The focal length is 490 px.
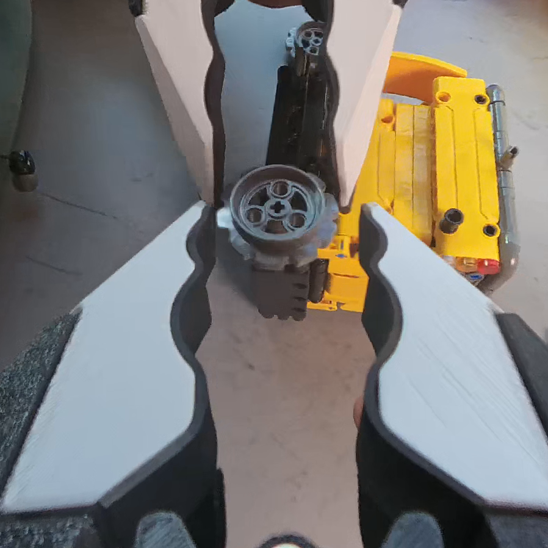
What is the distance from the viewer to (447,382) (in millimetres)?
79

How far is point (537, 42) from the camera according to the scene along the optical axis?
34.9 centimetres

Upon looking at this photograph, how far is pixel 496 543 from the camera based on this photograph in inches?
2.35

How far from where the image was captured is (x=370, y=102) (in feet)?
0.506

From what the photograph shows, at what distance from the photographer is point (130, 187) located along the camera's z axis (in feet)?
0.940

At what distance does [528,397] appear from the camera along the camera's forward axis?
76 mm

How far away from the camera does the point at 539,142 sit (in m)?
0.320

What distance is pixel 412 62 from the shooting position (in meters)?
0.213
